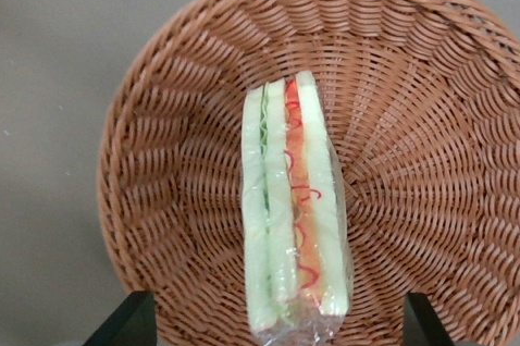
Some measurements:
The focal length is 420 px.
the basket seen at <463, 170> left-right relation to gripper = Right
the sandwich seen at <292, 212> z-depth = 21 cm
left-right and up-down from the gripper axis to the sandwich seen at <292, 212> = 0 cm to the right / 2 cm up
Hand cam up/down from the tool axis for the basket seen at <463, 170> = Up
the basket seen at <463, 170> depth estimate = 29 cm
